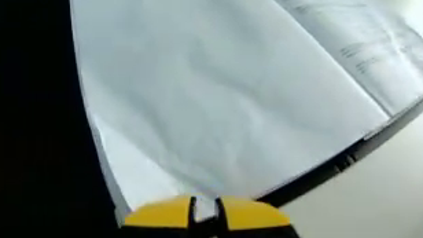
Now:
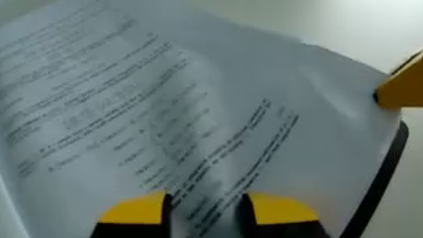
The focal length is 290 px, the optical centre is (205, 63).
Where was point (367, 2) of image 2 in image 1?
out of view
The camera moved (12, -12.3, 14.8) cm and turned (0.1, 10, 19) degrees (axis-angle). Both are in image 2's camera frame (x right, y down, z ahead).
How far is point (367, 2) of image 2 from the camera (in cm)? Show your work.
In image 1: out of view, so can't triangulate
Depth by eye ≈ 28.2 cm
